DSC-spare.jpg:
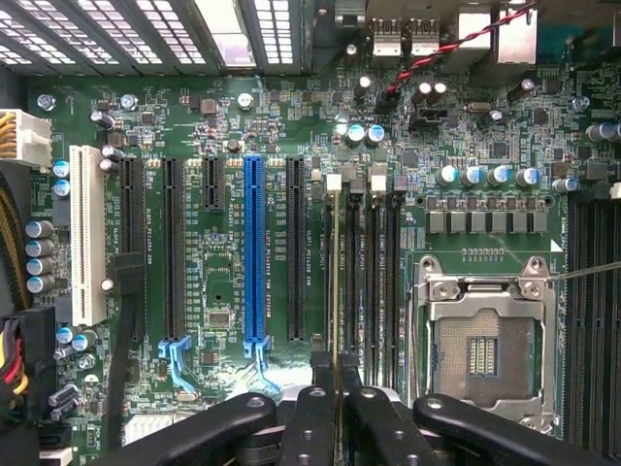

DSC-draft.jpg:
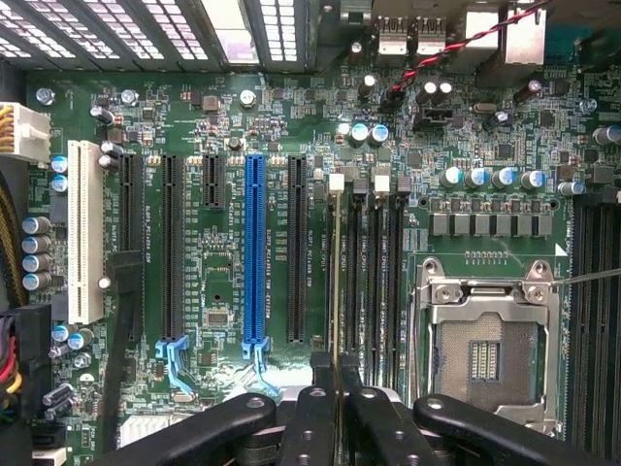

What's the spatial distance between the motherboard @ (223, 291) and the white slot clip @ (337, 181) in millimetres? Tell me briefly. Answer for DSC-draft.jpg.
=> 79mm or so.
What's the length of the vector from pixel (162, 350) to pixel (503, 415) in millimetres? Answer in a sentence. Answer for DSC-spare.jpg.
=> They're about 174mm apart.
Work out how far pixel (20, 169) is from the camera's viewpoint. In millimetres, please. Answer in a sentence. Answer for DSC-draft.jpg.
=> It's 184mm away.
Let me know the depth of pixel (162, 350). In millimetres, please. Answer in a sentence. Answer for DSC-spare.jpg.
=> Its depth is about 184mm.
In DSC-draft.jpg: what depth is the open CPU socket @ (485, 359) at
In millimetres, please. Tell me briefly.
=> Roughly 192mm from the viewpoint.
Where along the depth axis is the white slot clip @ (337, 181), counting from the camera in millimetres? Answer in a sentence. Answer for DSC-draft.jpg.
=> I'd say 174mm.
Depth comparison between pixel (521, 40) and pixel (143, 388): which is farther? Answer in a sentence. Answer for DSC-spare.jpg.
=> Pixel (143, 388) is farther.
